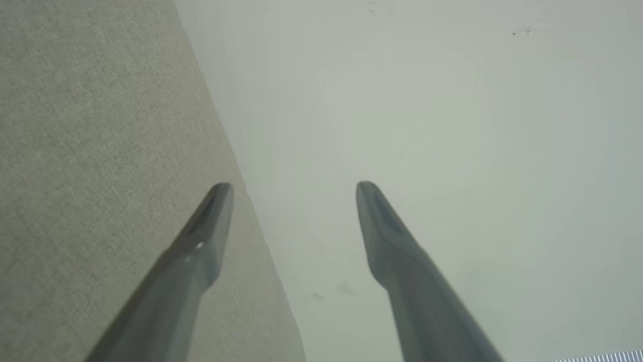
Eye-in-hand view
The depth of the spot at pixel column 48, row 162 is 15.3 cm.
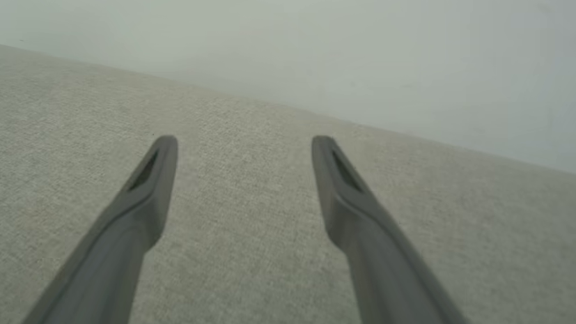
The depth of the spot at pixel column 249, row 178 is 20.5 cm.
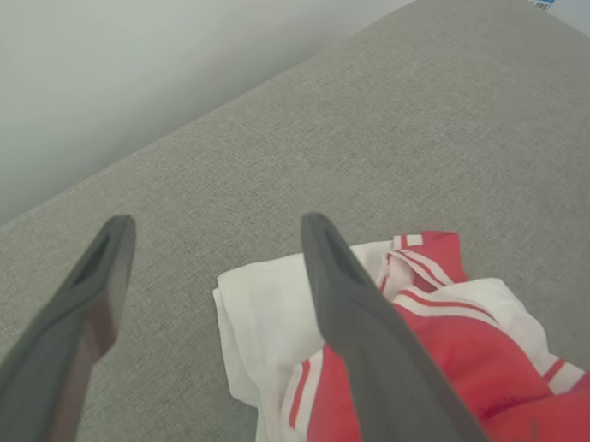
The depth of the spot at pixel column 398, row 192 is 31.8 cm.
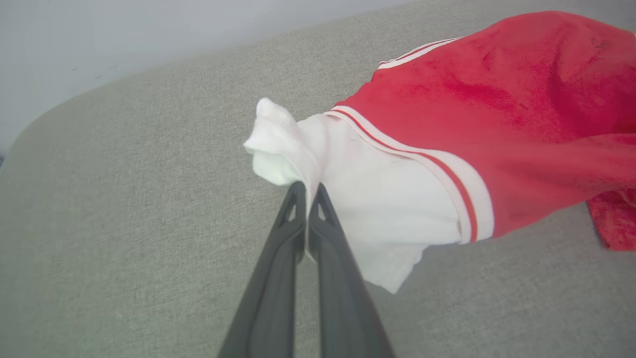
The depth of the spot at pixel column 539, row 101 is 17.5 cm.
